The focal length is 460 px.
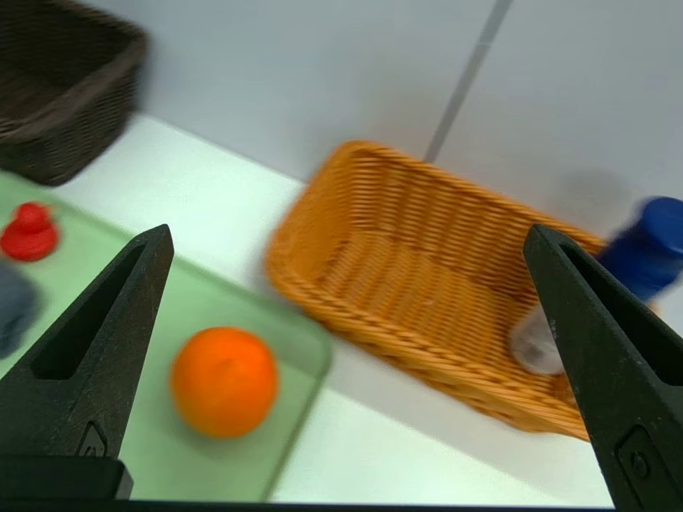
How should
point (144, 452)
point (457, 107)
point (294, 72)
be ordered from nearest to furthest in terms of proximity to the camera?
point (144, 452), point (457, 107), point (294, 72)

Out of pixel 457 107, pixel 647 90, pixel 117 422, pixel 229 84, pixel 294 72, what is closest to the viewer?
pixel 117 422

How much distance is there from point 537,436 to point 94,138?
485 millimetres

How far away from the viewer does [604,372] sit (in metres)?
0.089

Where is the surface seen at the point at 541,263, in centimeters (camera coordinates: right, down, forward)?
(4.9, 0.2, 11.7)

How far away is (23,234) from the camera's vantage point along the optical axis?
0.363 metres

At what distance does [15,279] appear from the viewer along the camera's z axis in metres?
0.310

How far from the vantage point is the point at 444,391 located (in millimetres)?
387

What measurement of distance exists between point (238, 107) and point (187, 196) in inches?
4.24

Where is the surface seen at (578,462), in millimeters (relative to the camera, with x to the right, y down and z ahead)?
(188, 165, 381)

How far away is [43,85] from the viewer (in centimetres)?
50.4

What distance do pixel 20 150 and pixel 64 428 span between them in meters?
0.400

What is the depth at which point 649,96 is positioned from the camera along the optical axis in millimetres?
342

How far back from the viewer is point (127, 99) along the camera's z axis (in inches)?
18.18

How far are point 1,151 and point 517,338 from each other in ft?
1.539

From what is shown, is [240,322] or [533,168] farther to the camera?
[533,168]

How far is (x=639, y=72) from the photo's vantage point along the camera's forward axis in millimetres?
335

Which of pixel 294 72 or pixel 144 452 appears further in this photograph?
pixel 294 72

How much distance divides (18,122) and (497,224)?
0.414m

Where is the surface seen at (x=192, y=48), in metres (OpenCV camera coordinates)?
(-0.147, -0.205, 0.443)

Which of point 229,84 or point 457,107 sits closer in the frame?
point 457,107

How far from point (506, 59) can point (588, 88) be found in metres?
0.062

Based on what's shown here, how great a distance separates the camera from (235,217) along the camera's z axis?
1.518ft
